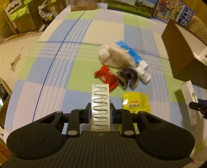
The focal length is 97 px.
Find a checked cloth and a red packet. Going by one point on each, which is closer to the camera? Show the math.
Checked cloth: at (64, 64), depth ≈ 26.7 cm
Red packet: at (107, 78), depth ≈ 23.2 cm
Compare the depths: 23.2 < 26.7
Closer: red packet
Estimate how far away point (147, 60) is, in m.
0.29
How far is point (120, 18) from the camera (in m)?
0.41
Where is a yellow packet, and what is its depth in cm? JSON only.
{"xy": [136, 101], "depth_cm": 20.5}
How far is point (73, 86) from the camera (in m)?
0.24
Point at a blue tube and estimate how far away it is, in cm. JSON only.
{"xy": [130, 51], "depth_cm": 29.4}
